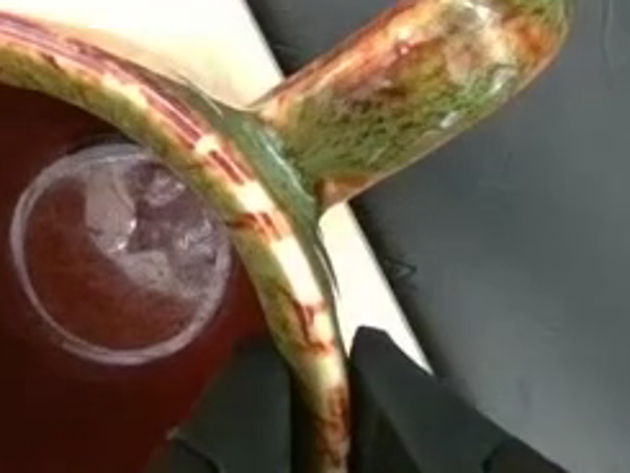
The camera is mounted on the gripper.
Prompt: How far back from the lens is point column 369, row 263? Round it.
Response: Close to 21 centimeters.

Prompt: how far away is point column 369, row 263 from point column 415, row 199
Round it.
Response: I'd say 4 centimeters.

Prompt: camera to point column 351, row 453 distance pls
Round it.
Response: The depth is 9 centimeters.

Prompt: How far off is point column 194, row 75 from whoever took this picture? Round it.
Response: It's about 20 centimeters away.

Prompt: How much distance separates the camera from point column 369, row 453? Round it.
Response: 8 centimeters, roughly.

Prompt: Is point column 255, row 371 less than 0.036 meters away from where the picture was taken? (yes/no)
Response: no

